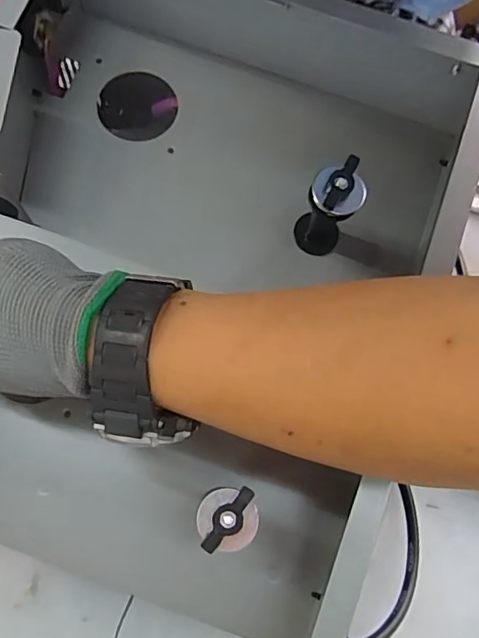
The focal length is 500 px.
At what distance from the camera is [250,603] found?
0.880 ft

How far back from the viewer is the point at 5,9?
29.5cm

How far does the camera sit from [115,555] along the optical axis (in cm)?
27.9

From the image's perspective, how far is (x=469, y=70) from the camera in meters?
0.32

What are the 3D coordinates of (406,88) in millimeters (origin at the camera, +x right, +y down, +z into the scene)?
(109, -147, 358)

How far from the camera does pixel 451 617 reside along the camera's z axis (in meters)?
0.34

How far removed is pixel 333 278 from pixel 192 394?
0.16m

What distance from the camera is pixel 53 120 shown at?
35.4 centimetres

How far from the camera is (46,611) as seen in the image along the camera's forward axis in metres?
0.34

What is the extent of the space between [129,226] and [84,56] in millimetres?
133

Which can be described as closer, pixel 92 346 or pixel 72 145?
pixel 92 346

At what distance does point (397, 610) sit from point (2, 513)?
0.837 feet

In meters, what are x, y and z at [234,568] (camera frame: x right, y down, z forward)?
(-0.004, 0.148, 0.274)

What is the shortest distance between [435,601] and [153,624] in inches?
8.19

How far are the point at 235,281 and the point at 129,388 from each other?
0.15 m

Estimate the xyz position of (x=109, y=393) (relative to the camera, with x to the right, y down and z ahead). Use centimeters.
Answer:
(-5.3, 3.2, 19.5)

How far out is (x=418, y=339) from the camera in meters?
0.17

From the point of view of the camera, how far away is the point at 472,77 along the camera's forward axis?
318 mm

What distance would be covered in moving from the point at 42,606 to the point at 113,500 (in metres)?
0.14
